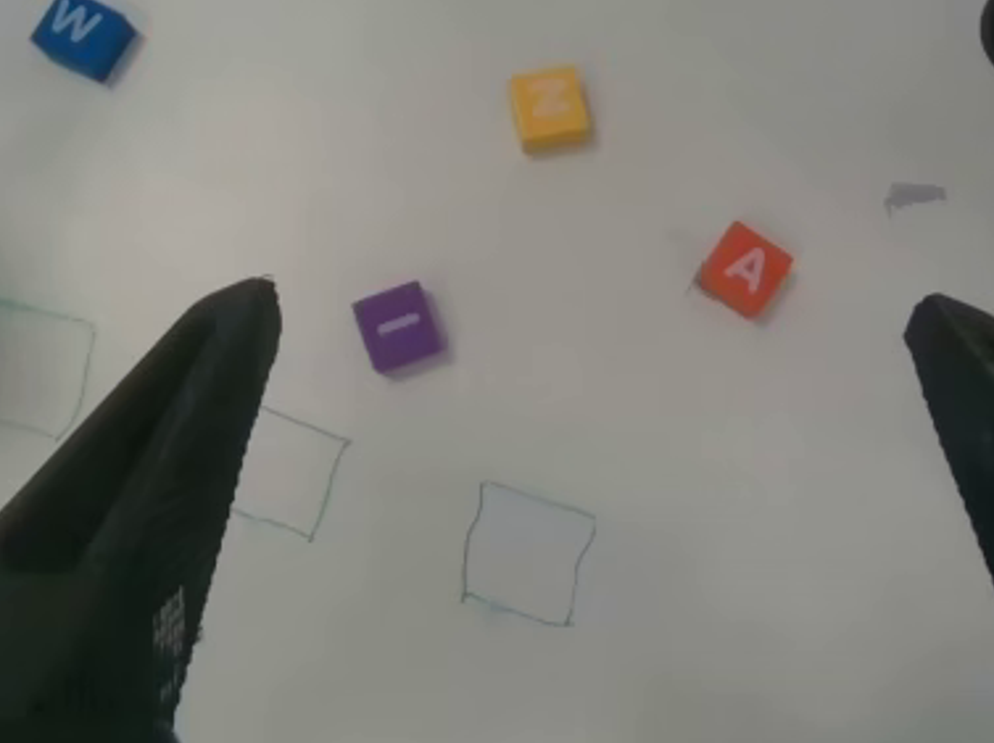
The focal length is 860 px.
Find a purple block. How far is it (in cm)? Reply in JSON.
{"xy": [394, 314], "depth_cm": 35.3}
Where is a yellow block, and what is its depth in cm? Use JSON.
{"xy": [547, 93], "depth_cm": 36.8}
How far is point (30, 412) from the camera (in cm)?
35.7
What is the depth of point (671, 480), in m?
0.362
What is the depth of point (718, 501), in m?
0.362
